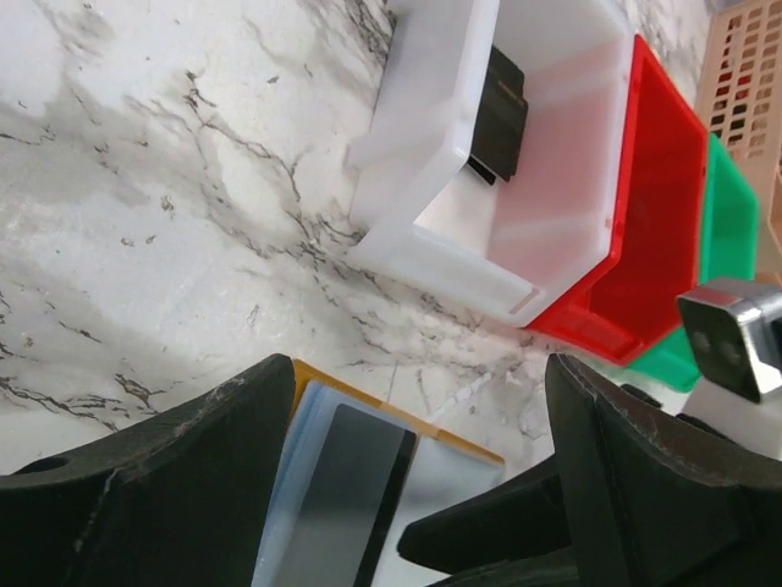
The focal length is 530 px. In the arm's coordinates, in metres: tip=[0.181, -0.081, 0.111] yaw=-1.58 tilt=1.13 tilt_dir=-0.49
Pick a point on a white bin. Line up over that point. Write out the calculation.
White bin: pixel (497, 245)
Spot straight below the gripper: (256, 355)
Error right in the image ≈ 0.147 m
Error up in the image ≈ 0.062 m
Image right, in the arm's axes = (cos(yaw), sin(yaw)) = (cos(-1.58), sin(-1.58)) = (-0.009, -1.000)
Image up, in the arm's axes = (-sin(yaw), cos(yaw)) = (1.000, -0.009)
Move = error right × image right + error up × image up = 0.147 × (-0.009, -1.000) + 0.062 × (1.000, -0.009) = (0.061, -0.148) m
New position = tip + move = (0.181, -0.081) + (0.061, -0.148) = (0.242, -0.229) m
Distance to move = √(0.061² + (-0.148)²) = 0.160 m
Lined up before the move (within 0.02 m)? 0.160 ≥ 0.02, so no
